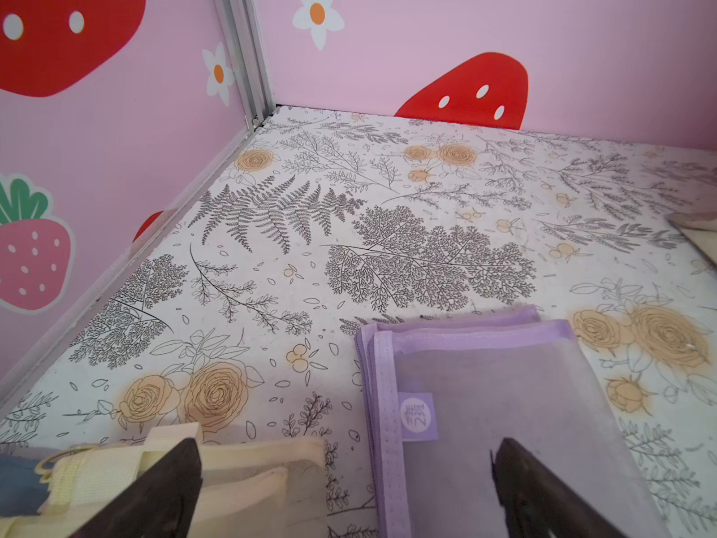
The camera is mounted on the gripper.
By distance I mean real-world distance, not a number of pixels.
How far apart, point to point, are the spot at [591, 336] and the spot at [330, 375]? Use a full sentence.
The distance of the spot at [591, 336] from the spot at [330, 375] is about 0.163 m.
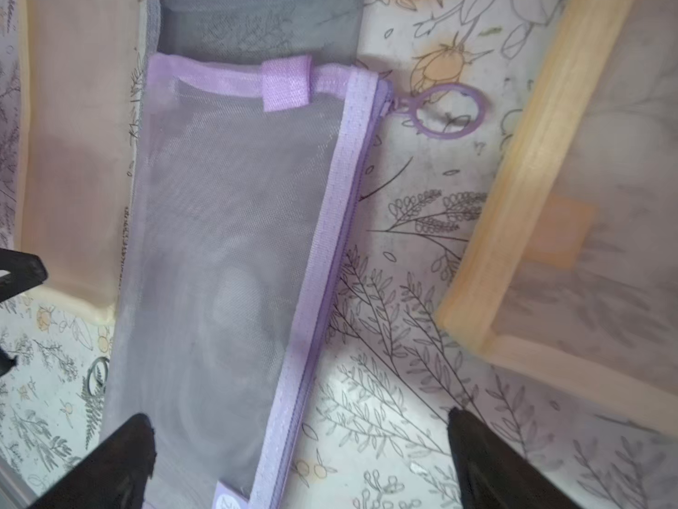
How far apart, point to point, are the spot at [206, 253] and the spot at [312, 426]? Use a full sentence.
The distance of the spot at [206, 253] from the spot at [312, 426] is about 0.096 m.
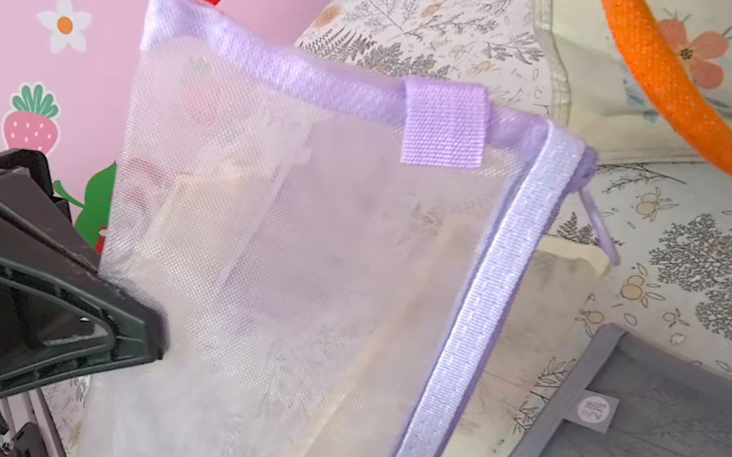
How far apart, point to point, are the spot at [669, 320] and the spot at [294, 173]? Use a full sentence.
The distance of the spot at [669, 320] from the spot at [294, 173] is about 0.292 m.
